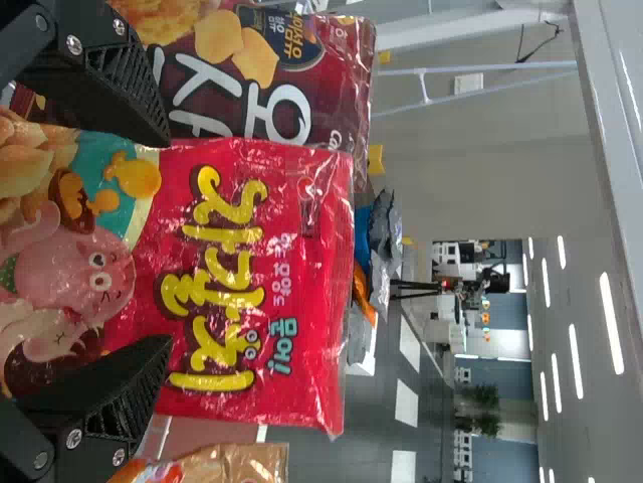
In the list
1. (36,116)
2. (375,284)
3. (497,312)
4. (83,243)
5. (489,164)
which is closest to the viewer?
(83,243)

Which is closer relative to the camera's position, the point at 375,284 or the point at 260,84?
the point at 260,84

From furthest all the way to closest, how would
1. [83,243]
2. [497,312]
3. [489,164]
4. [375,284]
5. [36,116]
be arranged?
[497,312]
[489,164]
[375,284]
[36,116]
[83,243]

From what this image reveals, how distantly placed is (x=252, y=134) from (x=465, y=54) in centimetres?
180.7

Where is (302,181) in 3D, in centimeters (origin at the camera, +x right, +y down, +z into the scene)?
(-1.5, -3.7, 25.3)

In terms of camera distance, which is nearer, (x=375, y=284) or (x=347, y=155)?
(x=347, y=155)

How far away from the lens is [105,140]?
21.1 centimetres

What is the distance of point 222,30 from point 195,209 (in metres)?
0.14

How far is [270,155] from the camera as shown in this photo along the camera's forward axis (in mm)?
253

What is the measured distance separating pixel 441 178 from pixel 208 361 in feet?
5.59

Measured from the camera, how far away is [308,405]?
0.22 meters

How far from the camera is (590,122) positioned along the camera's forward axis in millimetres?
241

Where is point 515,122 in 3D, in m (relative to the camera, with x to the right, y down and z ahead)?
(0.738, -0.455, 1.529)

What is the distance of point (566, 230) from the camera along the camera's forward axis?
1.89 metres

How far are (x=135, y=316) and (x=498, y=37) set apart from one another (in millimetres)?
1975

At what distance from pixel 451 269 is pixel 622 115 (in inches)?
280.04

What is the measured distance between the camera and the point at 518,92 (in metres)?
1.54

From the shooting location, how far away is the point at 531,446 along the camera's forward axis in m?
6.49

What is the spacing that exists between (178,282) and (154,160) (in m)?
0.07

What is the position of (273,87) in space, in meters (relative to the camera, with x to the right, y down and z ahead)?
(-0.037, -0.108, 0.279)

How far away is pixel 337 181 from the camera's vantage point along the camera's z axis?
0.26 meters

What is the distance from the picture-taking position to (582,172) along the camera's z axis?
157.8 cm

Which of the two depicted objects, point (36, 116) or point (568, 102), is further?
point (568, 102)
